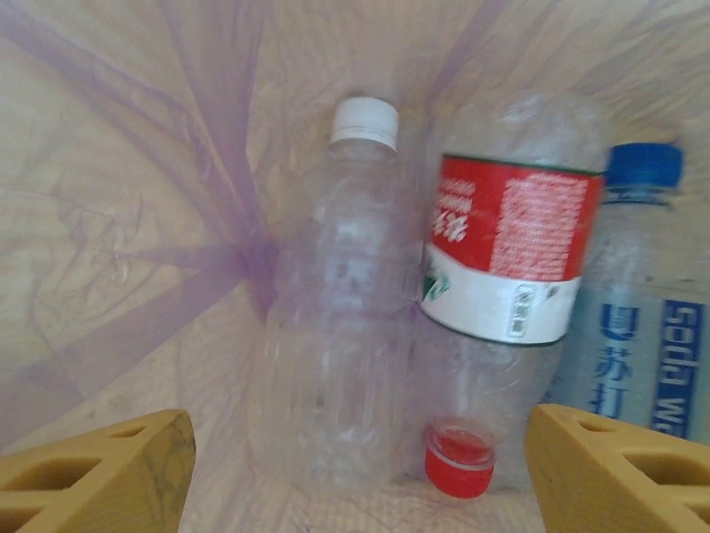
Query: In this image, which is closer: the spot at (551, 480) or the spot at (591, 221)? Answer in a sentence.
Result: Of the spot at (551, 480) and the spot at (591, 221), the camera is closer to the spot at (551, 480).
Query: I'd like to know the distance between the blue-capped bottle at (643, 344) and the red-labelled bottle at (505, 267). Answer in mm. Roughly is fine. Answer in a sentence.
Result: distance from the blue-capped bottle at (643, 344) to the red-labelled bottle at (505, 267) is roughly 65 mm
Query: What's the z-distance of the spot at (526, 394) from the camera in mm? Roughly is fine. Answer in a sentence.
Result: The distance between the lens and the spot at (526, 394) is 183 mm.
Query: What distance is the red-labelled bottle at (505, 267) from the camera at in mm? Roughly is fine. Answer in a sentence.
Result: In camera coordinates, the red-labelled bottle at (505, 267) has a depth of 165 mm.
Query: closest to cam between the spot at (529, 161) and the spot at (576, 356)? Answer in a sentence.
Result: Of the spot at (529, 161) and the spot at (576, 356), the lower depth value goes to the spot at (529, 161).
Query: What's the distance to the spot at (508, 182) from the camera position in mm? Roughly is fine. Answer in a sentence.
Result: The spot at (508, 182) lies at roughly 161 mm from the camera.
